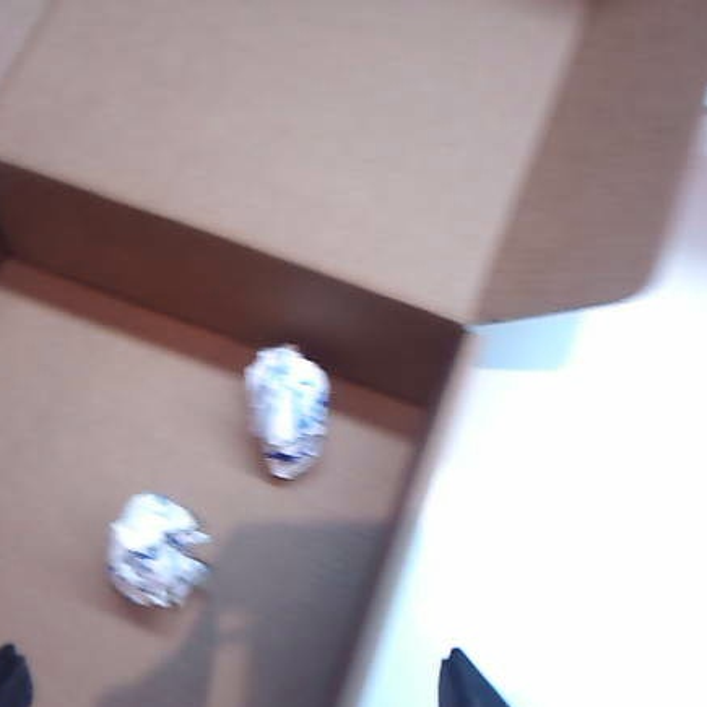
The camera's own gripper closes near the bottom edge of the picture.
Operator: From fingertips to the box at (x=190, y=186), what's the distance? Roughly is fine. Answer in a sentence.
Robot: Distance from the claw tips to the box is estimated at 204 mm.
